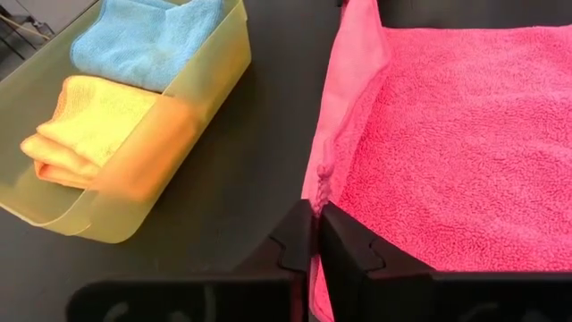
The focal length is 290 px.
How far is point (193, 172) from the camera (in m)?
0.256
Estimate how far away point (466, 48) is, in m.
0.249
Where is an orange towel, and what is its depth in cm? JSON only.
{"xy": [102, 108], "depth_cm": 26.9}
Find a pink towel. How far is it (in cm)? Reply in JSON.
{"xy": [445, 146], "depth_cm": 20.5}
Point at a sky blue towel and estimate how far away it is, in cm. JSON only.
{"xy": [134, 49], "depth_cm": 28.8}
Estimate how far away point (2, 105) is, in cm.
27.2
